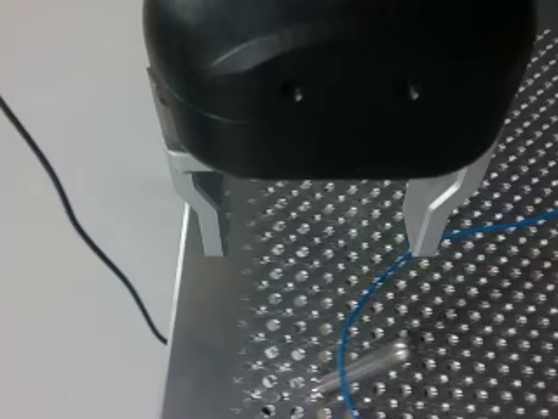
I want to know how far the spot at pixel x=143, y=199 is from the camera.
The camera is separated from the spot at pixel x=143, y=199 by 16.5 inches.
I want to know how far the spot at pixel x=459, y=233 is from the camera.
The camera is separated from the spot at pixel x=459, y=233 by 17.5 inches.
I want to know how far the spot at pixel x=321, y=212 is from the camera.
The camera is separated from the spot at pixel x=321, y=212 by 17.1 inches.
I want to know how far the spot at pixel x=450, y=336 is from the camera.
The camera is separated from the spot at pixel x=450, y=336 by 16.2 inches.
